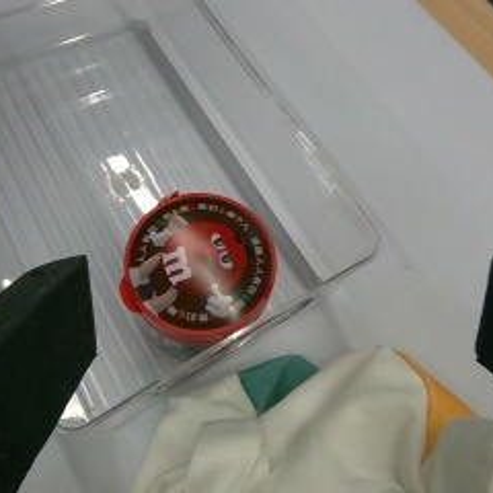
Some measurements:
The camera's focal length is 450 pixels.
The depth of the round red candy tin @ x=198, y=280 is 18.1 centimetres.
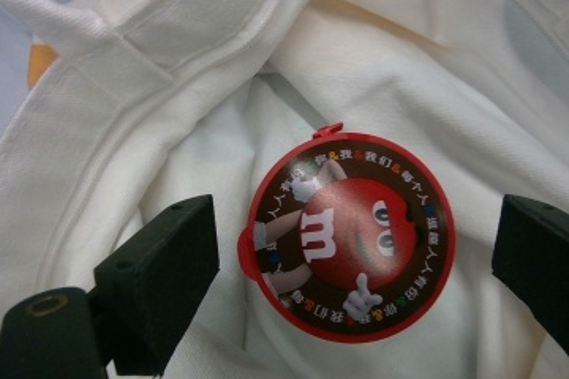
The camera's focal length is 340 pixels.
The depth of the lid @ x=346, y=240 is 10.1 centimetres.
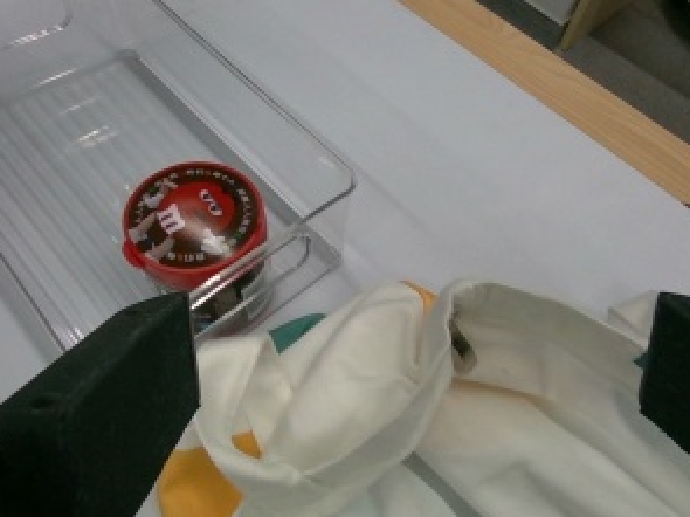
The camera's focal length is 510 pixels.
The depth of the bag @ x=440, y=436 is 24.3 centimetres.
